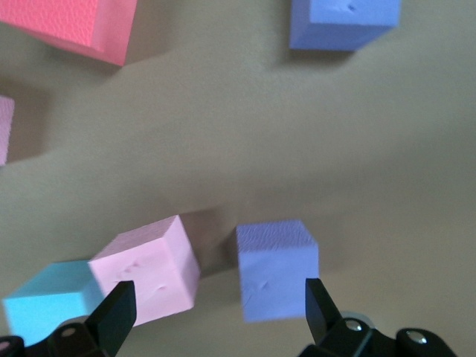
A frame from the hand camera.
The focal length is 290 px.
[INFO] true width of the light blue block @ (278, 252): 6.0 cm
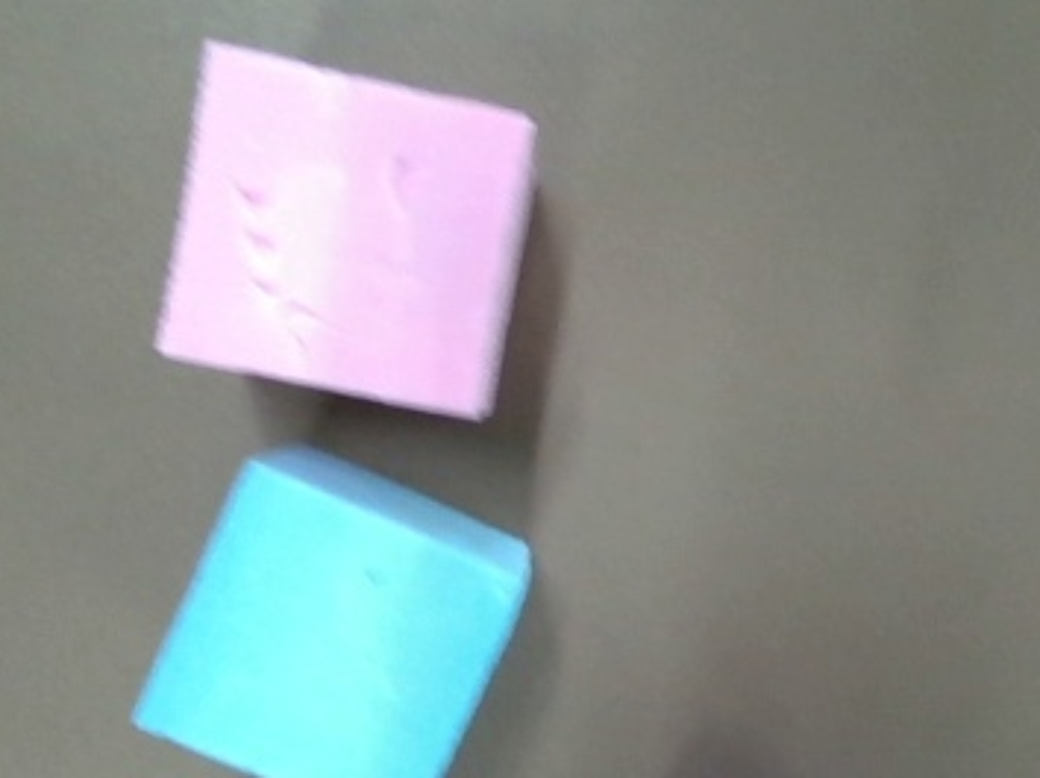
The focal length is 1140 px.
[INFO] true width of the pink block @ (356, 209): 6.5 cm
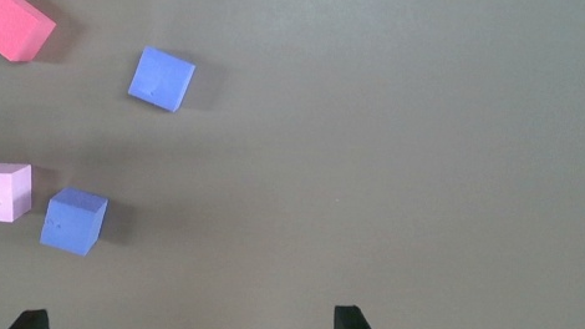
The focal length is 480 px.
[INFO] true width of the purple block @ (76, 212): 6.8 cm
